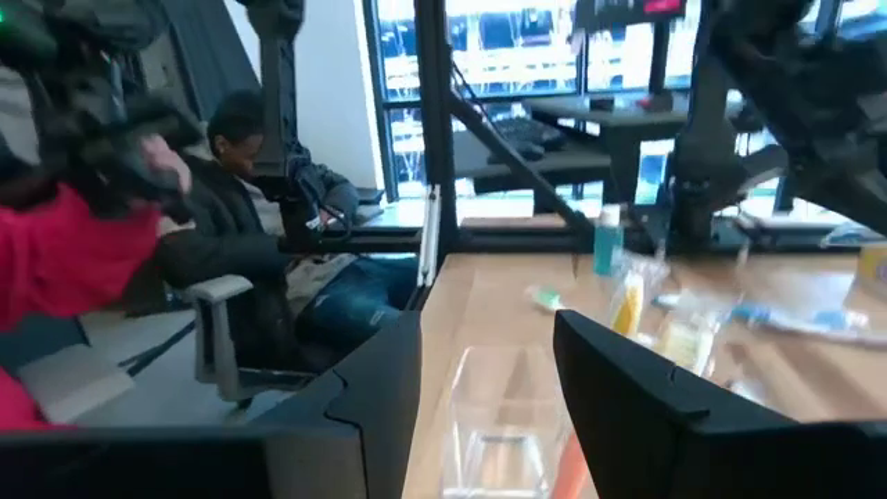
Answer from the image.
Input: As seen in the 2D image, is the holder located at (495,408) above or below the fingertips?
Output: Below
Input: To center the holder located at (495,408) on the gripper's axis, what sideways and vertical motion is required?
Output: Right by 1.1in, down by 8.0in
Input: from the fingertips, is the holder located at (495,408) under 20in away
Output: Yep
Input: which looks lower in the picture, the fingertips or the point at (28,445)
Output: The point at (28,445)
